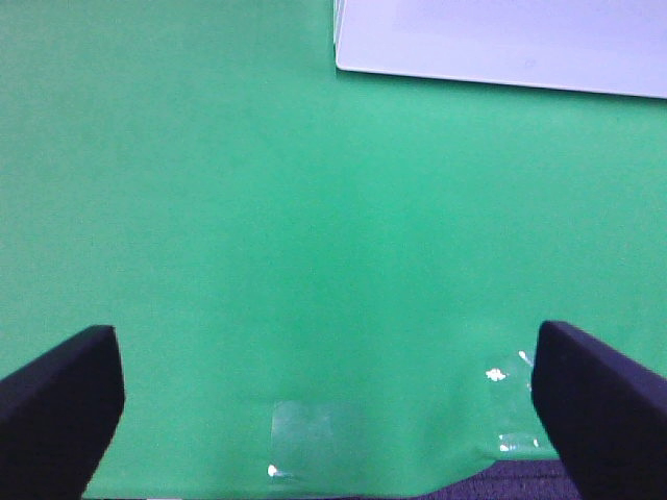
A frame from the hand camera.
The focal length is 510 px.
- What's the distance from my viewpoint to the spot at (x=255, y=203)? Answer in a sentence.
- Relative to the camera, the spot at (x=255, y=203) sits at a depth of 0.408 metres.
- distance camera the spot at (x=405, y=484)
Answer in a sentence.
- The distance between the lens and the spot at (x=405, y=484) is 0.326 metres.
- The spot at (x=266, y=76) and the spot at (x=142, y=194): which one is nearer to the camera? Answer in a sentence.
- Comparing the spot at (x=266, y=76) and the spot at (x=142, y=194), the smaller distance from the camera belongs to the spot at (x=142, y=194).
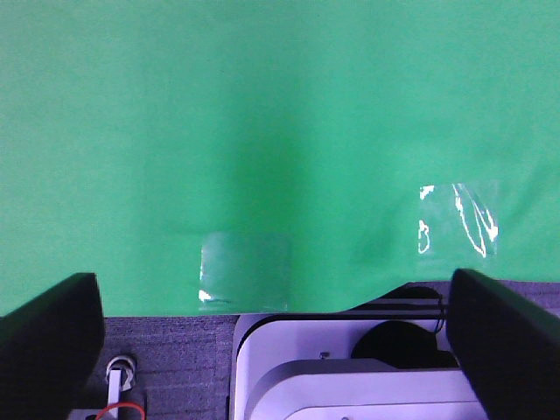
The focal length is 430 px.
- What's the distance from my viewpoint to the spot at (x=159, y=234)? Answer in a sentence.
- Relative to the camera, the spot at (x=159, y=234) sits at a depth of 0.291 metres.
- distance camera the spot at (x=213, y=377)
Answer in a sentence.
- The distance between the lens and the spot at (x=213, y=377) is 1.157 metres.
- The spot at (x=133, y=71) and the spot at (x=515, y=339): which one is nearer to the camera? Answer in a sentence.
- Comparing the spot at (x=133, y=71) and the spot at (x=515, y=339), the smaller distance from the camera belongs to the spot at (x=515, y=339).
